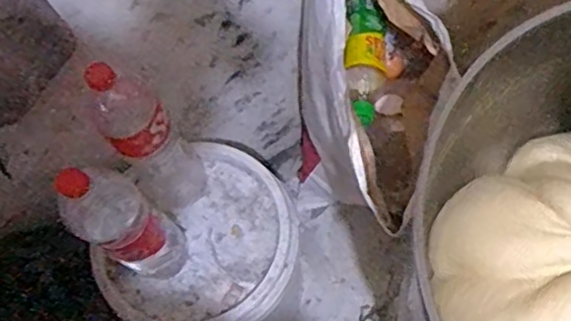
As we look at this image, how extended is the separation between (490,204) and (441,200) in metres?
0.115

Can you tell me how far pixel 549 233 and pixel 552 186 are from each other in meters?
0.053

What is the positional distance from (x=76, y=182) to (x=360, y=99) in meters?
0.333

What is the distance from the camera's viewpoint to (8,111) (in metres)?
0.752

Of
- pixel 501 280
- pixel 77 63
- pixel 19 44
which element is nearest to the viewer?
pixel 501 280

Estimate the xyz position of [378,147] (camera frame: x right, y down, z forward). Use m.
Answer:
(0.115, -0.016, 0.763)

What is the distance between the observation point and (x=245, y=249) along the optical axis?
96.9 cm

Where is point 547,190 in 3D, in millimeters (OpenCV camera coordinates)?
(279, 31, 636)

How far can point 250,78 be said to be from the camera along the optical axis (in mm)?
1054

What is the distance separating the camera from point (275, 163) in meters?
1.316

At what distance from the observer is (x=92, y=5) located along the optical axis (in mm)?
764

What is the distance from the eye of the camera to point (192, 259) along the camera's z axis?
982mm

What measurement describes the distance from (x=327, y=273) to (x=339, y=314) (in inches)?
3.71

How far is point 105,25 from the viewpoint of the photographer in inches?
31.50

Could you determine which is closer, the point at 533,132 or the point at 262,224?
the point at 533,132

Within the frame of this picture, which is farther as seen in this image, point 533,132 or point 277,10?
point 277,10

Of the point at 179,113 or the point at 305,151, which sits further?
the point at 305,151

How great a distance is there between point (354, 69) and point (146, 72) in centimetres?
31.2

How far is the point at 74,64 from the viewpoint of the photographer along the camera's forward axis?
82.3 cm

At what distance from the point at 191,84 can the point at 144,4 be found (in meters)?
0.196

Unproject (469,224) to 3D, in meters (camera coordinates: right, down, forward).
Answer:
(0.204, 0.071, 0.669)

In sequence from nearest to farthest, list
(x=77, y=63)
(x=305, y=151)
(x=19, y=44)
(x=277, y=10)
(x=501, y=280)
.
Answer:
(x=501, y=280) → (x=19, y=44) → (x=77, y=63) → (x=277, y=10) → (x=305, y=151)

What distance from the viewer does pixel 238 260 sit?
0.965m
